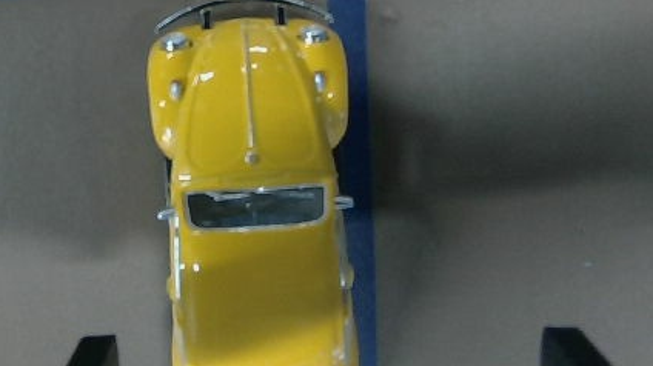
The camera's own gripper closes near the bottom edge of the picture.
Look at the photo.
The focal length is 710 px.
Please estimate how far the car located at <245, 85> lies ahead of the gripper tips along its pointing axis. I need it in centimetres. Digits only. 1.1
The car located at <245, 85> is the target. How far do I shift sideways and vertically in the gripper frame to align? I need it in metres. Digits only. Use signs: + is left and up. [0.018, 0.060]
